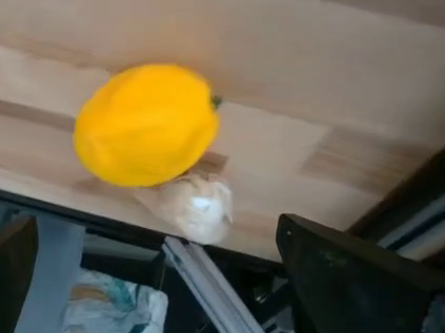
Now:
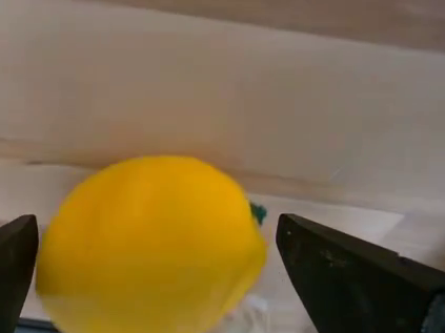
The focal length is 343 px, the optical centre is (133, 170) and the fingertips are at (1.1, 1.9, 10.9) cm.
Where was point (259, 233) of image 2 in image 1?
[213, 113]
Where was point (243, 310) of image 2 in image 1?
[209, 186]
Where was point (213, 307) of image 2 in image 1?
[176, 156]
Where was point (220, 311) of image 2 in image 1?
[182, 162]
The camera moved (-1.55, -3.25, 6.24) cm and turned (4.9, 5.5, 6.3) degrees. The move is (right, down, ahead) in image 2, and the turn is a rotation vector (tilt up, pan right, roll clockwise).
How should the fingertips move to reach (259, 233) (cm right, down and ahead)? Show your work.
In image 1: (213, 113)
Lens distortion: small
Corrected for the turn = (213, 113) rotated by (-4.9, -5.5, -6.3) degrees = (173, 137)
Shift in y = 137 - 233 = -96 px
Pixels from centre = 137 - 170 = -33 px
Depth = (focal length * move down - pixels from centre * move ahead) / shift = (343 * (-3.25) - (-33) * 6.24) / (-96) = (-1114.75 - (-205.92)) / (-96) = -908.83 / (-96) = 9.5 cm
Right of the camera = (x - centre x) * depth / focal length = (259 - 133) * 9.5 / 343 = 3.5 cm
Down from the camera = (y - centre y) * depth / focal length = (233 - 170) * 9.5 / 343 = 1.7 cm
Offset = (right, down, depth) - fingertips = (3.5, 1.7, 9.5) - (1.1, 1.9, 10.9) = (2.4, -0.2, -1.4) cm
If I closed now, would that point be between the fingertips? maybe
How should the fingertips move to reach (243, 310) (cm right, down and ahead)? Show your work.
In image 1: (209, 186)
Lens distortion: small
Corrected for the turn = (209, 186) rotated by (-4.9, -5.5, -6.3) degrees = (178, 208)
Shift in y = 208 - 310 = -102 px
Pixels from centre = 208 - 170 = 38 px
Depth = (focal length * move down - pixels from centre * move ahead) / shift = (343 * (-3.25) - 38 * 6.24) / (-102) = (-1114.75 - 237.12) / (-102) = -1351.87 / (-102) = 13.3 cm
Right of the camera = (x - centre x) * depth / focal length = (243 - 133) * 13.3 / 343 = 4.3 cm
Down from the camera = (y - centre y) * depth / focal length = (310 - 170) * 13.3 / 343 = 5.4 cm
Offset = (right, down, depth) - fingertips = (4.3, 5.4, 13.3) - (1.1, 1.9, 10.9) = (3.2, 3.5, 2.4) cm
If I closed now, would that point be between the fingertips? no
